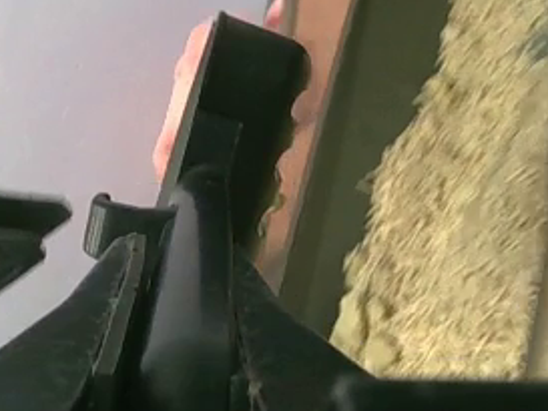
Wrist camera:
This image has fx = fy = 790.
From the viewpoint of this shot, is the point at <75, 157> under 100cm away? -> Yep
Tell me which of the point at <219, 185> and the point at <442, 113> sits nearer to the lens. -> point at <219, 185>
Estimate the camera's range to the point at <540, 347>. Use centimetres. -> 18.6
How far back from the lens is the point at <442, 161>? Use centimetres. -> 39.1
